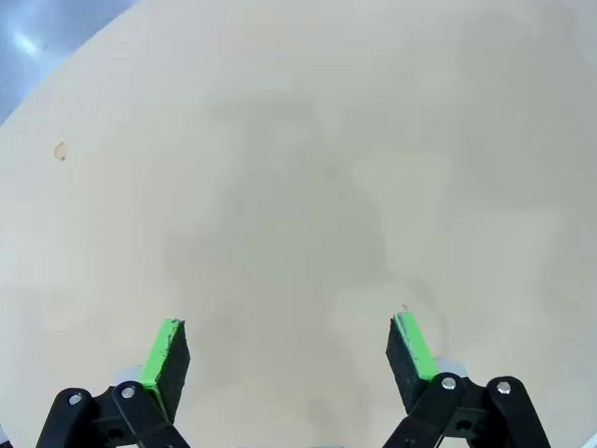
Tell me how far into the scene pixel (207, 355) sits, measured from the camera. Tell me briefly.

Estimated at 0.252 meters.

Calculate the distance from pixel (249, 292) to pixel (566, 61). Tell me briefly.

They're about 0.355 meters apart.

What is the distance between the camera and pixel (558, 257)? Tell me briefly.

0.237 meters.

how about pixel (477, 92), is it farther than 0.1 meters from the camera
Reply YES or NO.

YES.

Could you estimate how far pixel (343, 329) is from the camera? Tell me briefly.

0.247 meters.

